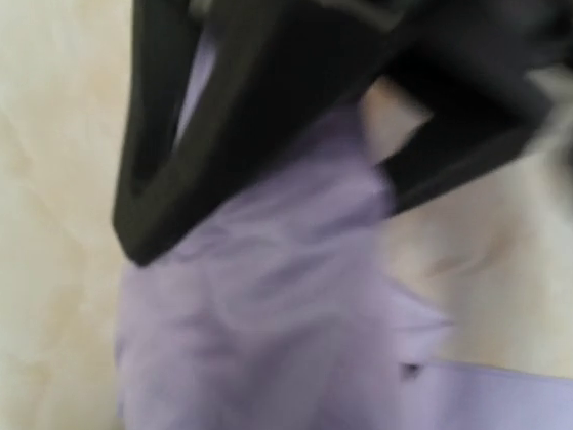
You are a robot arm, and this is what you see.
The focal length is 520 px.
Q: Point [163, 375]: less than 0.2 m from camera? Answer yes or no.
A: yes
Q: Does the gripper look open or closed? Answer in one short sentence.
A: The black fingers look at least partly open, with a gap between them.
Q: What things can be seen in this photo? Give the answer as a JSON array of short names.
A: ["black gripper fingers", "rumpled light purple fabric", "flat light purple material at the bottom right", "cream marbled surface"]
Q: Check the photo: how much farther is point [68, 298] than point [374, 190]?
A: 0.023 m
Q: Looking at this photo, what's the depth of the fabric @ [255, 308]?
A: 0.093 m
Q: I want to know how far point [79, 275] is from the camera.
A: 0.130 m
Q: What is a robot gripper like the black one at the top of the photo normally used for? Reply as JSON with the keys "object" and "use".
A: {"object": "robot gripper", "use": "grasping and moving objects"}
